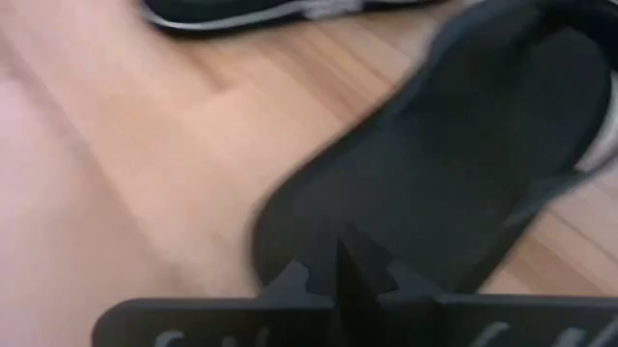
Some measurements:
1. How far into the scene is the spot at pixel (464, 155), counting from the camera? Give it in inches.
6.2 in
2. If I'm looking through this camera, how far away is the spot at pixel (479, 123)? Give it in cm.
17.0 cm
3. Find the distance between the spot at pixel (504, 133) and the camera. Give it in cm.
16.9 cm
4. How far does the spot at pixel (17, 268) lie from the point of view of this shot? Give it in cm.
11.6 cm
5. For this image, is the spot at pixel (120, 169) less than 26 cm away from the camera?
yes
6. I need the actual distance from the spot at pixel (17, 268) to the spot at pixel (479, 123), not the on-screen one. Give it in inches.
8.6 in
